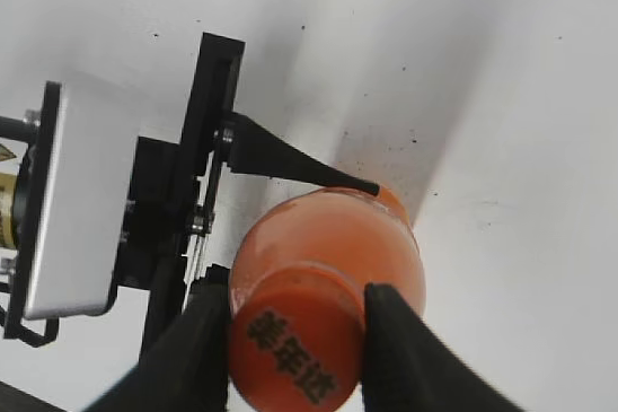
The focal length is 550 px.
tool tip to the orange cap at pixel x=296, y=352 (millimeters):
9
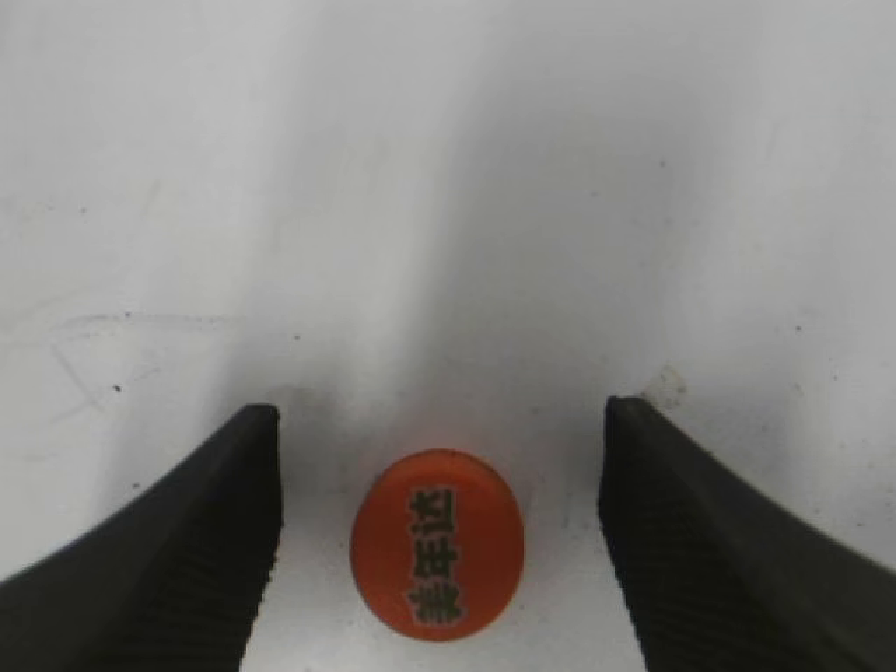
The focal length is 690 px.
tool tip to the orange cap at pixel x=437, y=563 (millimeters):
18
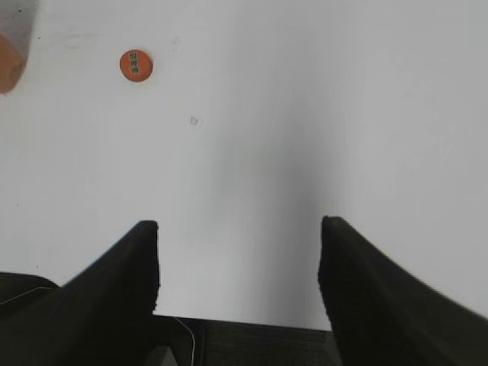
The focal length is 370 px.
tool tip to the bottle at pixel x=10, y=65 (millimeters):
320
